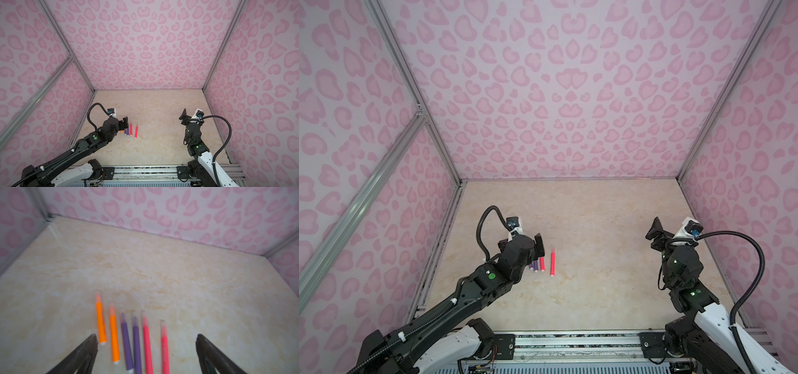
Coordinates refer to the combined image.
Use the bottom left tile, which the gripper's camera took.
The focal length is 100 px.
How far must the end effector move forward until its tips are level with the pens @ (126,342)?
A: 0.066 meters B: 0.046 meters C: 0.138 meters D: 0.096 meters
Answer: D
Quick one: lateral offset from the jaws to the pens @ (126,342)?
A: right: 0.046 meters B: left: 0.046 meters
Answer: B
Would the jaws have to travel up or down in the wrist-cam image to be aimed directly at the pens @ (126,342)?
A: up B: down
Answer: B
